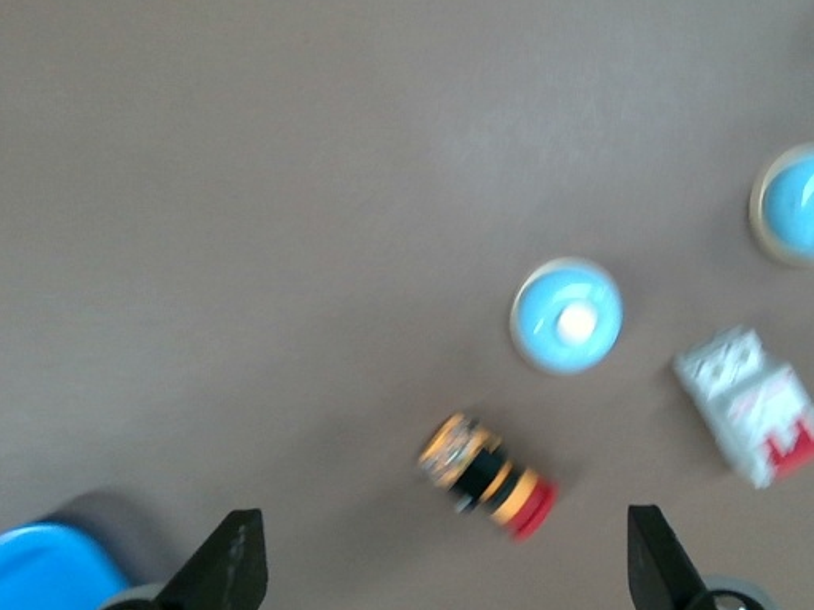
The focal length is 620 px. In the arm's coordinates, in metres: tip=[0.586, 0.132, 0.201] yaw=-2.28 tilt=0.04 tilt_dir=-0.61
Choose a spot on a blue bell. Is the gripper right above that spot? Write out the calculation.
Blue bell: pixel (567, 317)
Where the gripper would land: (466, 367)
Offset right in the picture ≈ 0.056 m
Offset up in the picture ≈ 0.035 m
Picture right, in the arm's axes = (cos(yaw), sin(yaw)) = (cos(-2.28), sin(-2.28)) = (-0.651, -0.759)
Picture up, in the arm's axes = (-sin(yaw), cos(yaw)) = (0.759, -0.651)
Move = offset right × picture right + offset up × picture up = 0.056 × (-0.651, -0.759) + 0.035 × (0.759, -0.651) = (-0.010, -0.065) m
Goal = tip + move = (0.586, 0.132) + (-0.010, -0.065) = (0.576, 0.067) m
Length of the move = √((-0.010)² + (-0.065)²) = 0.066 m
Lined up (within 0.02 m)? 0.066 ≥ 0.02, so no
